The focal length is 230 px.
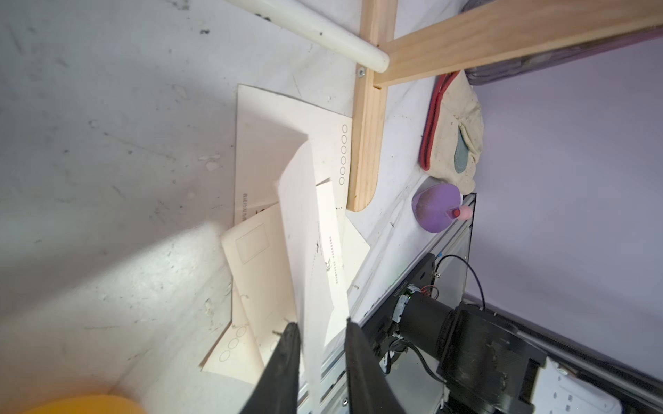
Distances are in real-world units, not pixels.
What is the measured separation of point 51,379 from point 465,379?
304 mm

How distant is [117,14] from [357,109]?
0.150m

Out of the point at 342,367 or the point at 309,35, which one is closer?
the point at 309,35

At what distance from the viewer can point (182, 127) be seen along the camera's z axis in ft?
0.375

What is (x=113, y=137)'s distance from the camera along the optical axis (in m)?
0.097

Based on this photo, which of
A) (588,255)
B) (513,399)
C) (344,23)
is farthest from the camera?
(588,255)

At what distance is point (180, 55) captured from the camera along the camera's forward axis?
0.353 ft

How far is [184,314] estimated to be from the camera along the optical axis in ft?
0.434

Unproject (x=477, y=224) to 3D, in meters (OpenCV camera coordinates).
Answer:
(0.335, 0.037, 0.546)

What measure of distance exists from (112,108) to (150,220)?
4.8cm

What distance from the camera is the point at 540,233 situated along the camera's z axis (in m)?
0.467

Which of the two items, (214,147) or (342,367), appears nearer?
(214,147)

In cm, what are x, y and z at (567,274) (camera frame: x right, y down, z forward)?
(45.3, 12.1, 46.3)

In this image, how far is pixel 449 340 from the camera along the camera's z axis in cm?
26.6

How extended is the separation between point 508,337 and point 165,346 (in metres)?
0.295

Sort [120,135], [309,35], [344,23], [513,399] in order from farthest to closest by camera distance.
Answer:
1. [513,399]
2. [344,23]
3. [309,35]
4. [120,135]

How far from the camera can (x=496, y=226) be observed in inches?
20.43

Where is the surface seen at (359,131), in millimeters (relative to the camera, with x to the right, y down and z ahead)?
(23, -60, 198)

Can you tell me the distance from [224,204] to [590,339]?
0.712m

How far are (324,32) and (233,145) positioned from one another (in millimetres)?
93

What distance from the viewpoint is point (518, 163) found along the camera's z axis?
1.463 ft

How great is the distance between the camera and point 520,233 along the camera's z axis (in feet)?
1.609

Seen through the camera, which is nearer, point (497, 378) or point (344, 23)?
point (344, 23)
